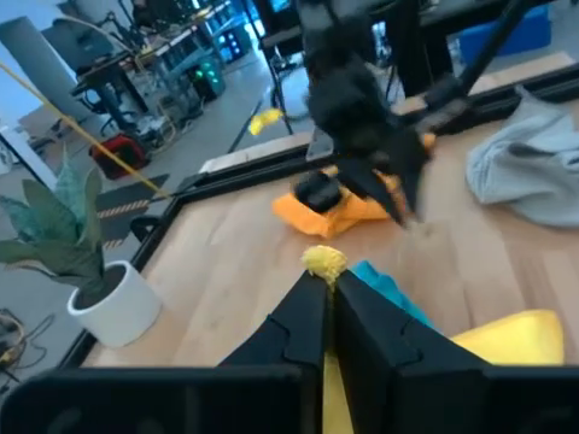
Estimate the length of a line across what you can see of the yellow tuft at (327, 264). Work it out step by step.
Real size: about 1.1 cm
Edges: (306, 251), (340, 272)
Apparent size = sqrt((340 - 306)^2 + (272 - 251)^2) = 40 px
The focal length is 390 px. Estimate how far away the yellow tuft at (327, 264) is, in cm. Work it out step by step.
Distance = focal length * real size / apparent size = 390 * 1.1 / 40 = 10.7 cm
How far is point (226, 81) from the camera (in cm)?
550.5
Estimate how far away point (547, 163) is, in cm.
40.0
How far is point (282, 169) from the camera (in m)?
0.722
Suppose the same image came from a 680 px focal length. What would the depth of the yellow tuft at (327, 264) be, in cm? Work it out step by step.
Distance = focal length * real size / apparent size = 680 * 1.1 / 40 = 18.7 cm
